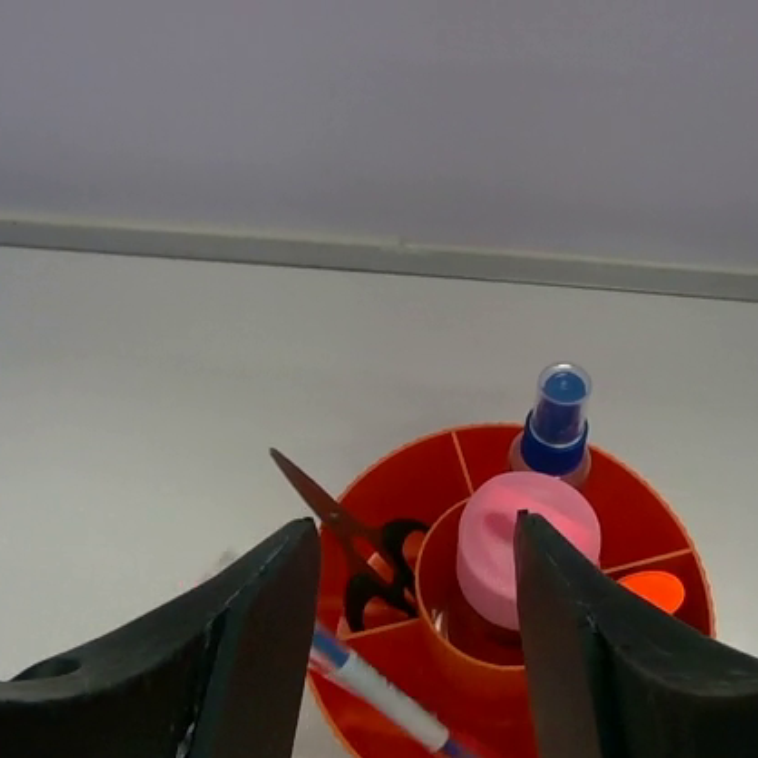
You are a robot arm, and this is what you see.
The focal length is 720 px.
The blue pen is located 11 centimeters from the end effector's fingertips.
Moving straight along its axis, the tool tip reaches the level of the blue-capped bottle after 7 centimeters.
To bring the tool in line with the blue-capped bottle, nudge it right.
